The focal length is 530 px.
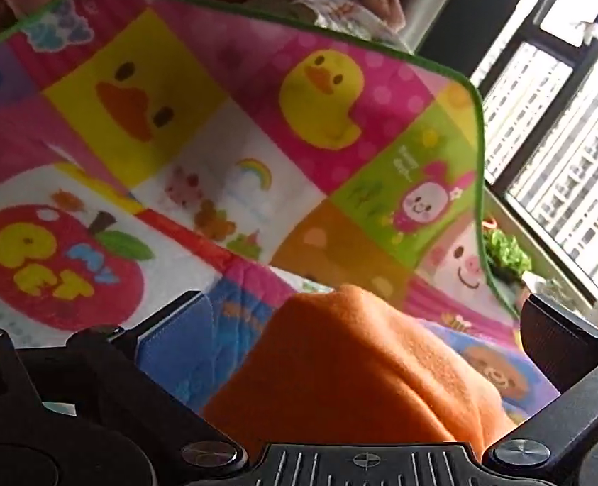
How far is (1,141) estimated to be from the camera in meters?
0.46

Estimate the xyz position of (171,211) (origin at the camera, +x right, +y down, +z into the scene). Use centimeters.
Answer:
(-16.7, -3.8, 68.0)

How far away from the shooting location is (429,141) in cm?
70.6

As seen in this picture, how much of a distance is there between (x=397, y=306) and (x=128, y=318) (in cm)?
46.9

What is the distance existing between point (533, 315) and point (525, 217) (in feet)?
9.69

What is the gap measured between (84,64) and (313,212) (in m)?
0.39

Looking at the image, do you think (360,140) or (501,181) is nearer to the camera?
(360,140)

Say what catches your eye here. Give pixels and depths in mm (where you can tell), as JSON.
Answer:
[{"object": "colourful cartoon play mat", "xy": [150, 143], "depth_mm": 692}, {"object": "orange garment", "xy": [363, 370]}]

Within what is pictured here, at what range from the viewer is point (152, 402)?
79 mm

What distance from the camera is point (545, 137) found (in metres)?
2.83

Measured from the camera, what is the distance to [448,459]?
6.2 centimetres

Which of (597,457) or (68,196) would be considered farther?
(68,196)

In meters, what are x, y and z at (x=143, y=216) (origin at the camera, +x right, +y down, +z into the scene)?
(-0.139, -0.021, 0.461)

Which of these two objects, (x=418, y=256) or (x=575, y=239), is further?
(x=575, y=239)

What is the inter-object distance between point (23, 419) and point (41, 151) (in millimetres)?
471

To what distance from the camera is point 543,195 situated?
9.265 feet

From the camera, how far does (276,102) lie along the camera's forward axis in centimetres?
66.7

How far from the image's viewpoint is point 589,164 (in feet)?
8.48
